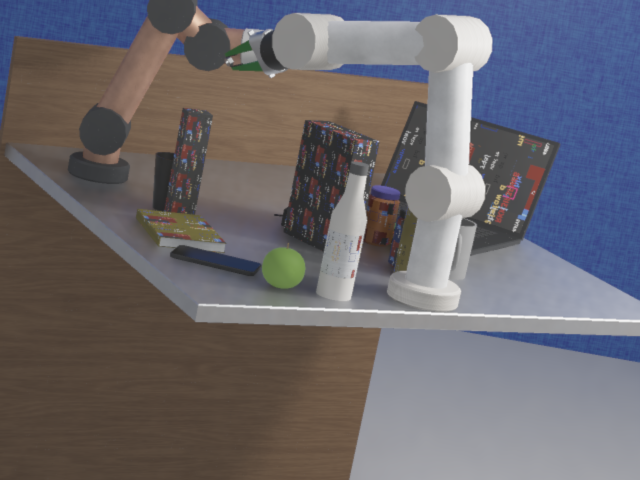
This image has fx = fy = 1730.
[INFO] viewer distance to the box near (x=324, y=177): 3.19 m
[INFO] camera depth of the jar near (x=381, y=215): 3.30 m
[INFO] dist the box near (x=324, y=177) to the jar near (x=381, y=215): 0.17 m
